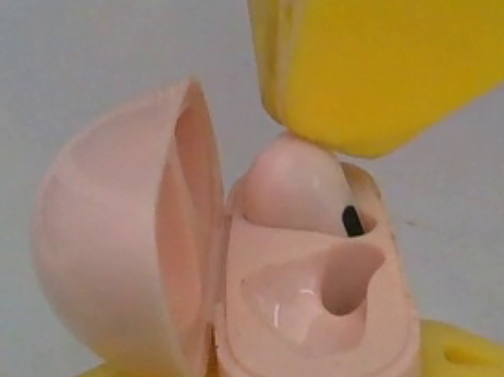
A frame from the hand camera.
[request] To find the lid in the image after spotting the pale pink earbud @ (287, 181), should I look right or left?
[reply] left
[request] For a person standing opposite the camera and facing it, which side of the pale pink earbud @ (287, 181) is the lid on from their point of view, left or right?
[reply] right
